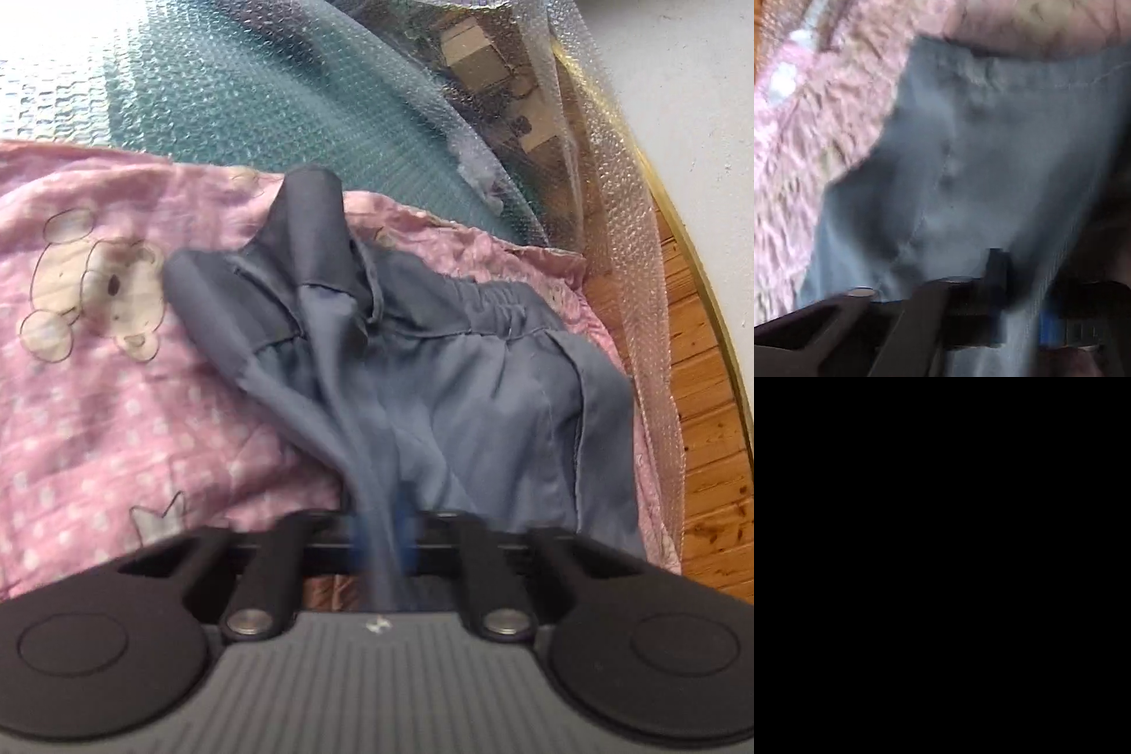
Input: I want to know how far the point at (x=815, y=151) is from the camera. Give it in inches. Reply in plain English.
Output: The depth is 16.5 inches.
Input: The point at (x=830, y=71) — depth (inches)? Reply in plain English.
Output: Around 19.4 inches.
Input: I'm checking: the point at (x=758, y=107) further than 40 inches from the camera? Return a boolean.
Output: false
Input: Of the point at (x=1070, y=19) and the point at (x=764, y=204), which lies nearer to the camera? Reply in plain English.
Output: The point at (x=1070, y=19) is closer to the camera.
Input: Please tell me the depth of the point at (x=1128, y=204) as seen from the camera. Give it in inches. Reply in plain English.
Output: 6.0 inches, roughly.
